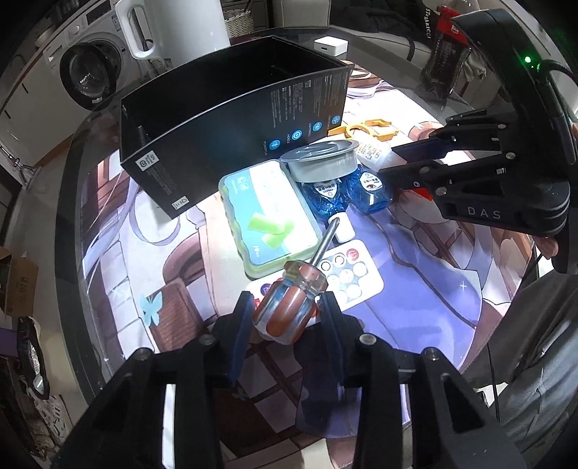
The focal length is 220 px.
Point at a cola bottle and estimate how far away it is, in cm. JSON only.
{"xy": [440, 82], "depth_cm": 21.3}
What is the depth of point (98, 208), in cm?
17.3
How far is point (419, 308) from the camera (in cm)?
13.2
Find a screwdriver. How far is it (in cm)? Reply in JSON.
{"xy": [288, 306], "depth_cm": 10.4}
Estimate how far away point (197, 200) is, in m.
0.164
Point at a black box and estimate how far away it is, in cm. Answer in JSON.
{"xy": [231, 109], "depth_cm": 11.5}
